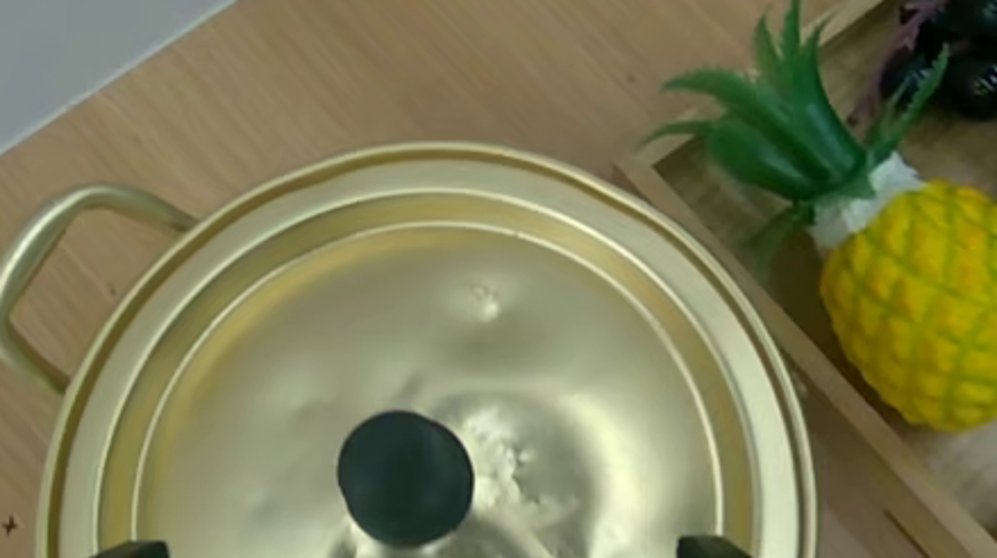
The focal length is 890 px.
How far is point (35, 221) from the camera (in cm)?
19.7
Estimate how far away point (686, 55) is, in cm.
30.7
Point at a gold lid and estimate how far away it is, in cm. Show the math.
Pixel: (571, 384)
Endpoints: (37, 522), (811, 522)
Size in pixels = 811 − 37 = 774 px
Actual size ≈ 16.9 cm
Depth = focal length × actual size / size in pixels = 890 × 16.9 / 774 = 19.4 cm
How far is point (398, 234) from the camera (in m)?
0.22
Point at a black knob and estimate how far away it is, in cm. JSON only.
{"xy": [405, 477], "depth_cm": 16.9}
